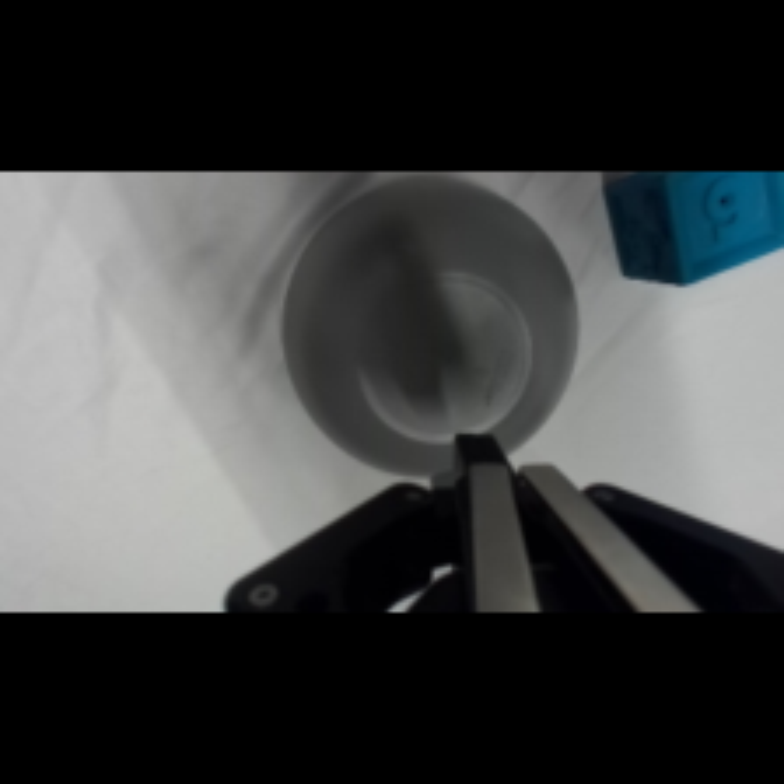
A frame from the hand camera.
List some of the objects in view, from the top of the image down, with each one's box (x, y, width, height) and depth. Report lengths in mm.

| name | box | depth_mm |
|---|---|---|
| blue block | [606, 172, 178, 115] | 205 |
| gray bowl | [284, 178, 294, 298] | 195 |

